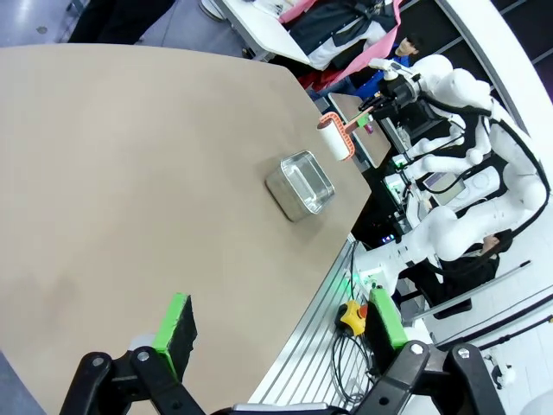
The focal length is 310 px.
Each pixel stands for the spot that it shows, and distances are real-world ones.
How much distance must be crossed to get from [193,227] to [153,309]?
14.0 centimetres

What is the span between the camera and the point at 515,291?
2.700 metres

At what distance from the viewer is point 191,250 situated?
0.408 meters

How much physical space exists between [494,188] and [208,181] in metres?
4.215

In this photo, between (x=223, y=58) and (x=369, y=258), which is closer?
(x=223, y=58)

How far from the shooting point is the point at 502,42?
3.137m

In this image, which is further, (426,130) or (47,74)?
(426,130)

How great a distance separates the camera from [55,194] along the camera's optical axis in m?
0.290

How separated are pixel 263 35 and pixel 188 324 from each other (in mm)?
1339

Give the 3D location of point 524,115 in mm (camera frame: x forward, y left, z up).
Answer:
(3383, -3631, 1414)

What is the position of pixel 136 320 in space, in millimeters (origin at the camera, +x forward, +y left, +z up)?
(303, 150, -116)

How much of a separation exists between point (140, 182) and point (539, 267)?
4.023 meters

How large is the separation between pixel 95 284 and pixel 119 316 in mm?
43

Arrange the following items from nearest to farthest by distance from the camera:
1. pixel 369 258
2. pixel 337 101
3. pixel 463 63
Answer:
pixel 369 258 → pixel 337 101 → pixel 463 63

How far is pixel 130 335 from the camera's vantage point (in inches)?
11.38

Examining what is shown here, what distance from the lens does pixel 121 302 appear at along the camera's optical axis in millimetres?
299

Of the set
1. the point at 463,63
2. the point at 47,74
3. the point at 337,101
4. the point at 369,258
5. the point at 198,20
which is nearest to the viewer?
the point at 47,74

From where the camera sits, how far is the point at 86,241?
0.979ft

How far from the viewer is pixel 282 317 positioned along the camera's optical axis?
479 millimetres

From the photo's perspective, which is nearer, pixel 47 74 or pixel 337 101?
pixel 47 74

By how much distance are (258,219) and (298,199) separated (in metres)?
0.088

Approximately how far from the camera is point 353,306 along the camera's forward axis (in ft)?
2.793

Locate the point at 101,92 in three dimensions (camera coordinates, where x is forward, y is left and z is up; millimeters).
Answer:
(402, 265, 182)
